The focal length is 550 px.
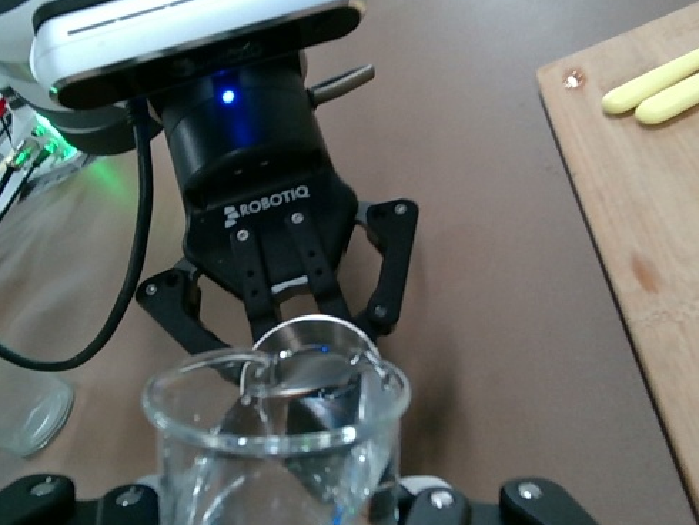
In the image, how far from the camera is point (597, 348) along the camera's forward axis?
0.922 feet

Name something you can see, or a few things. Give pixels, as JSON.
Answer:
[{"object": "glass", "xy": [276, 474]}]

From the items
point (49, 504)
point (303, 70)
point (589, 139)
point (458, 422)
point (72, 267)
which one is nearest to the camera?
point (49, 504)

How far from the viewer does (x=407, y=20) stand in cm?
62.8

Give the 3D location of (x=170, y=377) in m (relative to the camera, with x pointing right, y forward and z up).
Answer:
(-0.054, 0.165, -0.034)

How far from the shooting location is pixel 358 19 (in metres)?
0.21

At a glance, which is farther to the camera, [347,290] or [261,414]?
[347,290]

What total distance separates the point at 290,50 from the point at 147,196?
0.10 m

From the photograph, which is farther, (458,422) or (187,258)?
(458,422)

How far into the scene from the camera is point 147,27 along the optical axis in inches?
7.51

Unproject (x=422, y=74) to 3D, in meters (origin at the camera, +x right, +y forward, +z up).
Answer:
(0.071, 0.535, 0.183)

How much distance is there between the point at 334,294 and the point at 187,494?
0.374ft

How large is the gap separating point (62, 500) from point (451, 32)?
558 mm

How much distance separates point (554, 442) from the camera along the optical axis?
0.26 meters

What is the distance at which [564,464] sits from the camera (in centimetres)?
25.5

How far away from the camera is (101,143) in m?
0.36

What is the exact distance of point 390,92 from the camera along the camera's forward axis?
54.4cm

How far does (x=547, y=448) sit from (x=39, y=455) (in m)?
0.41
